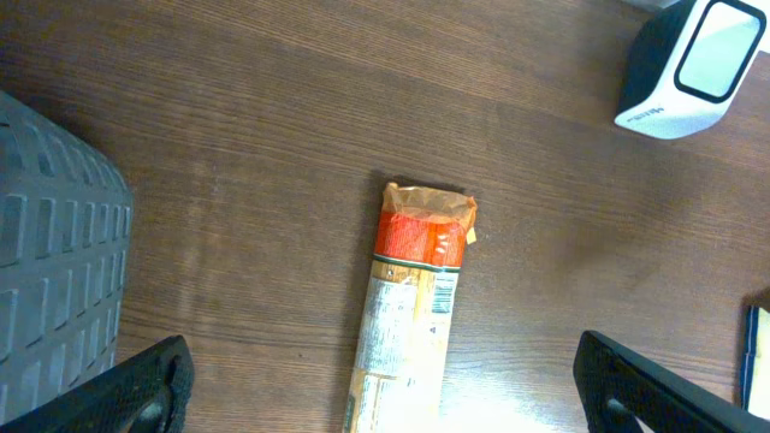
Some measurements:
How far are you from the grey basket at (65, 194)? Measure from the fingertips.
185 mm

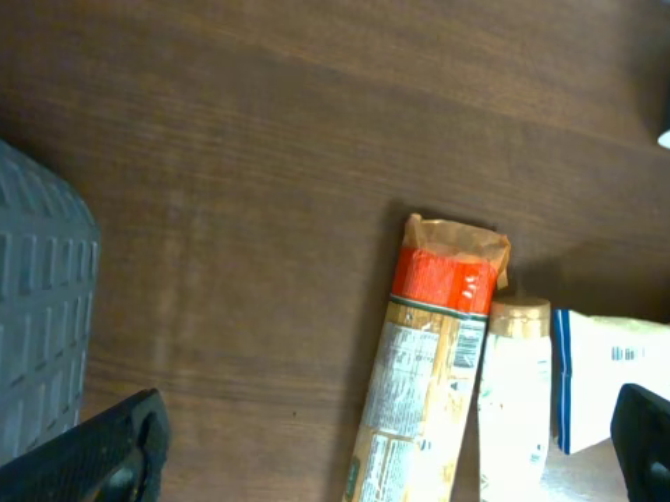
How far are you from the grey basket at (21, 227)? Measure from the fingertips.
185 mm

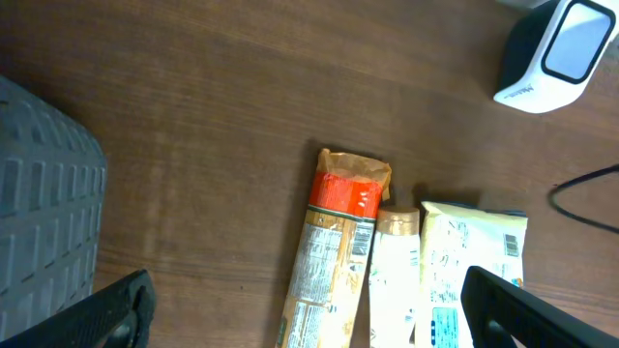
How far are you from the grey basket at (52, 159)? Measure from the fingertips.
185 mm

